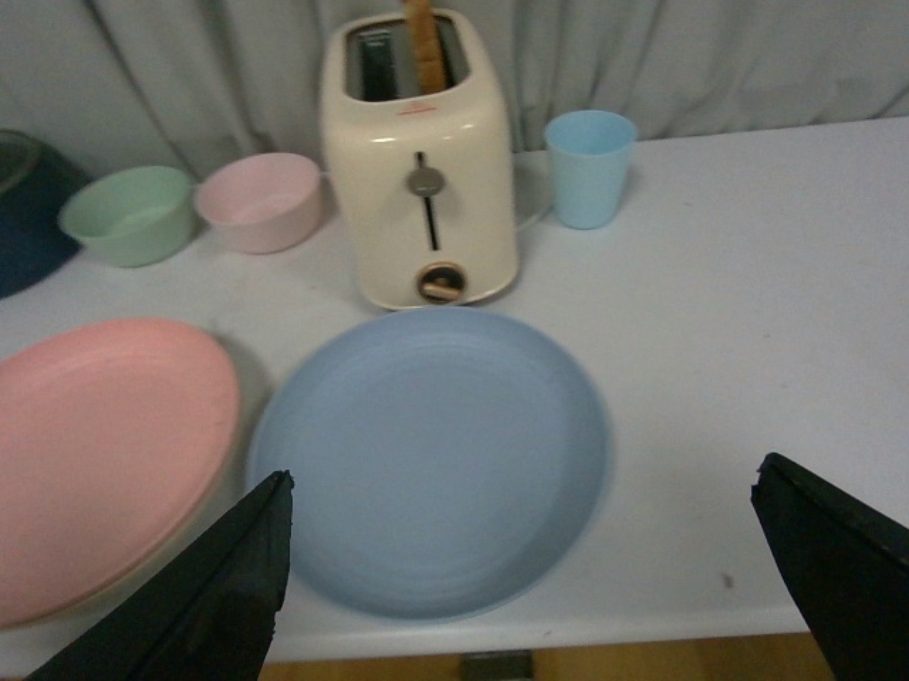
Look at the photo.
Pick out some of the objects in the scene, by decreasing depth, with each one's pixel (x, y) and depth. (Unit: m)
green bowl: [139, 216], 0.588 m
pink bowl: [266, 203], 0.582 m
gray curtain: [198, 85], 0.530 m
dark blue pot: [36, 182], 0.519 m
light blue cup: [588, 151], 0.511 m
pink plate: [114, 433], 0.411 m
bread slice: [429, 65], 0.389 m
blue plate: [441, 461], 0.371 m
cream toaster: [422, 183], 0.346 m

